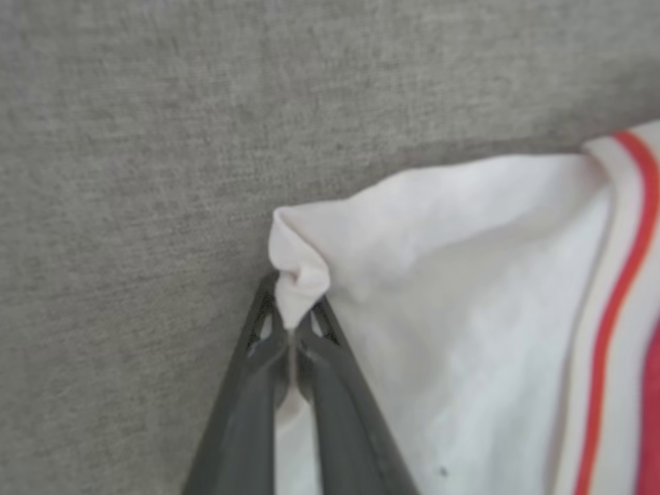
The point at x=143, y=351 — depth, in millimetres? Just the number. 82
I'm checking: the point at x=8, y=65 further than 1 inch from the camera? yes
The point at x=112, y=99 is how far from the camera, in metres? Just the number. 0.065
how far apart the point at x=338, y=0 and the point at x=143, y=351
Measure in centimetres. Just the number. 7.9
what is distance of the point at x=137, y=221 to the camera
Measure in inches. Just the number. 2.9
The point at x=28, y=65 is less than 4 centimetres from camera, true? no
